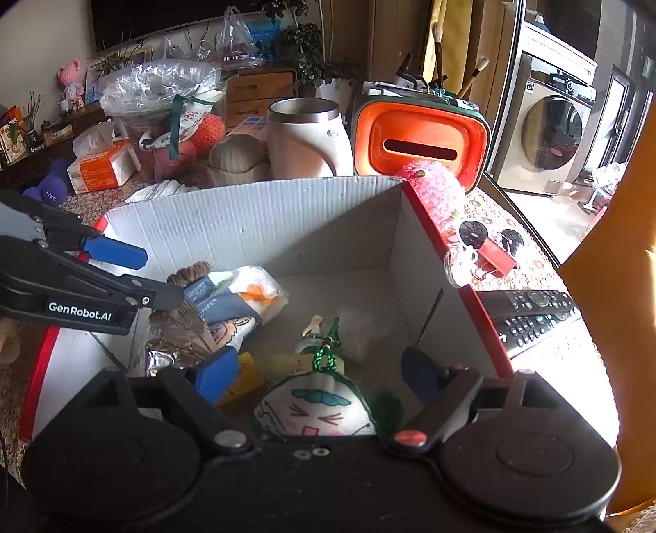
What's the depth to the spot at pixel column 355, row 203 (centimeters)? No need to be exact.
26 centimeters.

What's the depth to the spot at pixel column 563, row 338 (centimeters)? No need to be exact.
26 centimeters.

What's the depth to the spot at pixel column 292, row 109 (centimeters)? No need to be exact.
35 centimeters.

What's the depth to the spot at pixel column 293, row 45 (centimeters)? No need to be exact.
129 centimeters.

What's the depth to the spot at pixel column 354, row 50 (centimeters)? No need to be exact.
132 centimeters.

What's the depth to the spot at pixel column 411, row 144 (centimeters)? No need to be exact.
36 centimeters.

